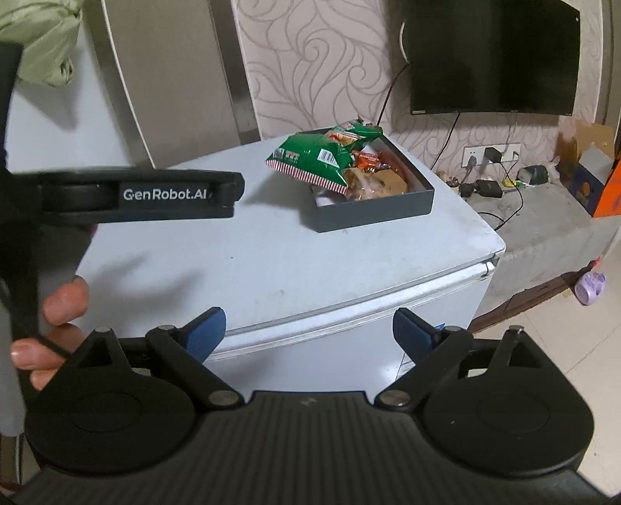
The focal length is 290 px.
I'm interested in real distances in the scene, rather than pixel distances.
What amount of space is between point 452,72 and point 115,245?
969 millimetres

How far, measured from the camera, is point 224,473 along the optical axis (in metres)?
0.034

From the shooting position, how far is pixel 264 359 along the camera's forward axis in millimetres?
322

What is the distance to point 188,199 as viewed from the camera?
12.3 cm

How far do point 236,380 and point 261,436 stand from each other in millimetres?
335

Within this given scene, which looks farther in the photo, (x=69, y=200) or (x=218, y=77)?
(x=218, y=77)

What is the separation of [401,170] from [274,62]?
0.497 meters

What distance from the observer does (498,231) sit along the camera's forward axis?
0.847 meters

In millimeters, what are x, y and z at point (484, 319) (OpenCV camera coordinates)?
(744, 321, 1040)

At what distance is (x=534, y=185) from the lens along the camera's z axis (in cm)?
100.6

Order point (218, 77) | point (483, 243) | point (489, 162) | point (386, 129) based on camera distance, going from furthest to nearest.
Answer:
point (489, 162) > point (386, 129) > point (218, 77) > point (483, 243)

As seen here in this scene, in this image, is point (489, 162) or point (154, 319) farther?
point (489, 162)

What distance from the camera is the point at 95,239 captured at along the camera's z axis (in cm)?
47.8

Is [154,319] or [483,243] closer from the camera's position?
[154,319]

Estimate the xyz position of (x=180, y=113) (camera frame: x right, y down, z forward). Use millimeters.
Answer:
(-351, -355, 676)

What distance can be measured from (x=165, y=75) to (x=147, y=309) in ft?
2.022

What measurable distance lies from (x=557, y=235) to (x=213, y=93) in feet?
4.069

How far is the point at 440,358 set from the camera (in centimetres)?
7.1

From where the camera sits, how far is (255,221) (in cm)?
43.7

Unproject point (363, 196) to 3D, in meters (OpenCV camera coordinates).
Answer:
(0.074, -0.066, 0.397)

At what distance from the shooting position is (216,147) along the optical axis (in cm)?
76.2

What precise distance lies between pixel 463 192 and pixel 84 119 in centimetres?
135.6

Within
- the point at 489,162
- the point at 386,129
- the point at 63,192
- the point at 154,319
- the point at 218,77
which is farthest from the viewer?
the point at 489,162
